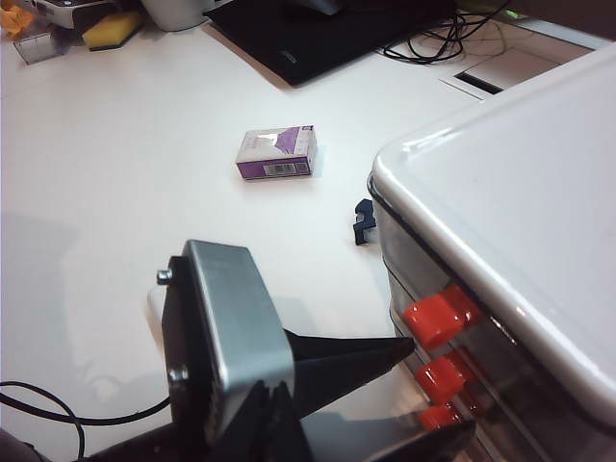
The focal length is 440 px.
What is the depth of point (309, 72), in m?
0.588
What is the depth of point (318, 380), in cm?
20.3
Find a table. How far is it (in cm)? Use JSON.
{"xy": [145, 173], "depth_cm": 51.0}
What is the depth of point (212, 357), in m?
0.119
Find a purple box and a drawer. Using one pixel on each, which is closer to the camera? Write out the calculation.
Purple box: at (277, 155), depth ≈ 43.6 cm
Drawer: at (520, 202), depth ≈ 15.3 cm
Compare the depths: 15.3 < 43.6
Closer: drawer
